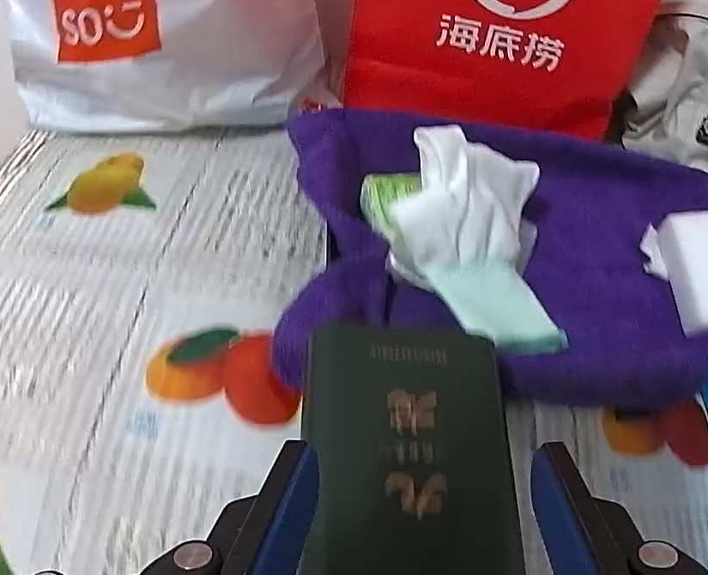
Which lies at the greater depth: the spot at (372, 469) or the spot at (44, 464)?
the spot at (44, 464)

depth from camera for the spot at (110, 160)
I need it in m.
~0.357 metres

Tell me the distance from the camera to the spot at (241, 328). I need it in m.
~0.278 metres

Find the distance between the spot at (44, 464) and the spot at (372, 469). I need it in m.
~0.166 metres

what is distance of the spot at (466, 217) to the camera
I need it in m.
~0.269 metres

What's the length of the vector from the spot at (110, 160) to the spot at (378, 340) (m)?
~0.270 metres

depth from camera for the spot at (620, 494)
I need it in m.
~0.233 metres

What is the true 3D distance from the spot at (620, 494) to the spot at (241, 328) (m)?
~0.220 metres

